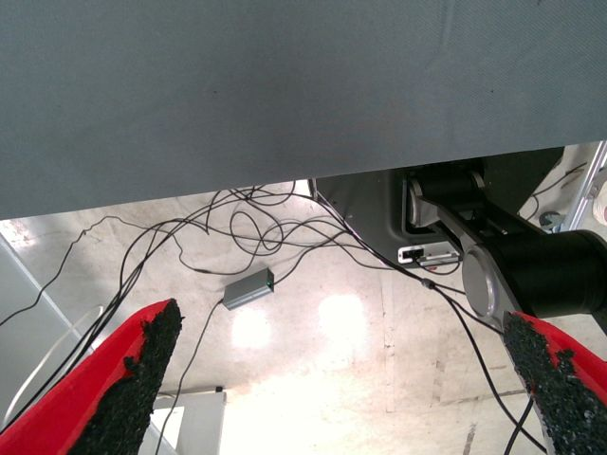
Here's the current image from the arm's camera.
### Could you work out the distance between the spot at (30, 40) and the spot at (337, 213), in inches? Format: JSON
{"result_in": 31.2}

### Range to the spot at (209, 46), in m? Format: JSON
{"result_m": 0.186}

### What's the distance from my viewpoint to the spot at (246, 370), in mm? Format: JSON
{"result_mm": 1814}

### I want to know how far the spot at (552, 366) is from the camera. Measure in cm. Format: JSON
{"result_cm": 7.8}

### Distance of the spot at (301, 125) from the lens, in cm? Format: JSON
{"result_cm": 21.4}

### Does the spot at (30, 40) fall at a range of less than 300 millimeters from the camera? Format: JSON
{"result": true}

